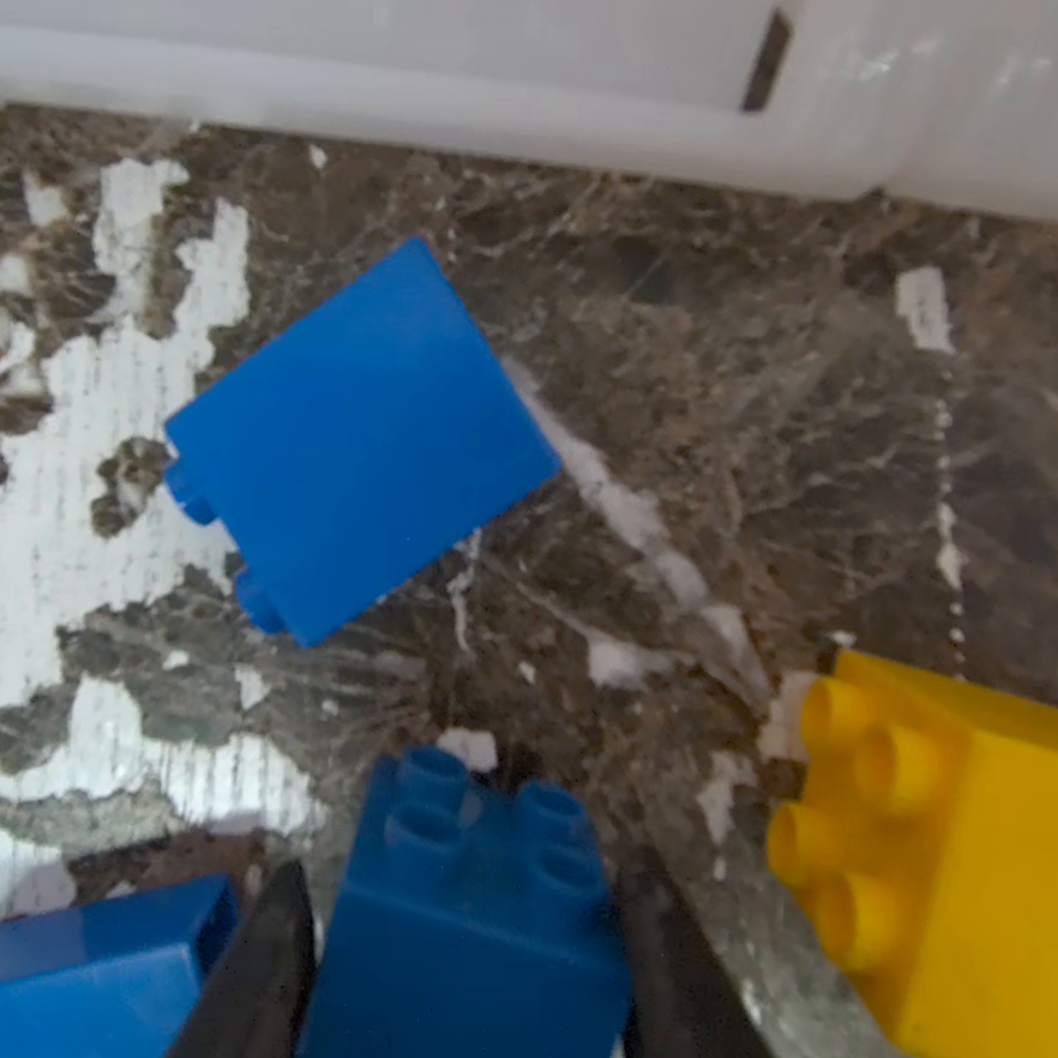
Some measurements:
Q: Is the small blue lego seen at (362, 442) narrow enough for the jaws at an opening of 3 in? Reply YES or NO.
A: YES
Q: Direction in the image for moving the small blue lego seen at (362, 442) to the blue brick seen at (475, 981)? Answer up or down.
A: down
